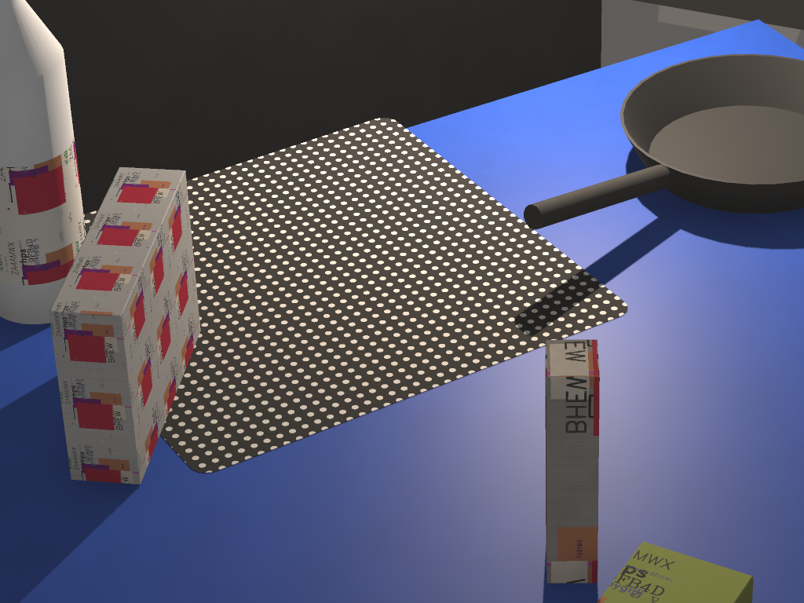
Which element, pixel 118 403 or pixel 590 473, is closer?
pixel 590 473

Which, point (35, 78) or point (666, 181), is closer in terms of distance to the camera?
point (35, 78)

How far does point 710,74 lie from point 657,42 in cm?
177.3

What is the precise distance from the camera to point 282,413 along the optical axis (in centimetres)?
205.3

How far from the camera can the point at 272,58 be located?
106.11 inches

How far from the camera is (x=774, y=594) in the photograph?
6.065ft

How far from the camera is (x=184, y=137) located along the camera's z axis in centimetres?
268.7

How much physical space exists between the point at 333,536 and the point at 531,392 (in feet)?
0.778

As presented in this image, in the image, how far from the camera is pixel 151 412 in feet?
6.572

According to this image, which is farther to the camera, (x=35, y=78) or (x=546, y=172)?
(x=546, y=172)

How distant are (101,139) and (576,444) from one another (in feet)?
3.224

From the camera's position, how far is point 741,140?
238.1 centimetres

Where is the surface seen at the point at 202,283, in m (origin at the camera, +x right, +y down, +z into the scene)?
(-0.173, -0.016, 2.216)

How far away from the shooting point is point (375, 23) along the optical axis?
8.989 ft

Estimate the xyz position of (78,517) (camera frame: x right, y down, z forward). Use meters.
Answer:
(-0.247, 0.164, 1.952)

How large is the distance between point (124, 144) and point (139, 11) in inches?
5.84

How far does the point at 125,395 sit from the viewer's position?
6.346ft
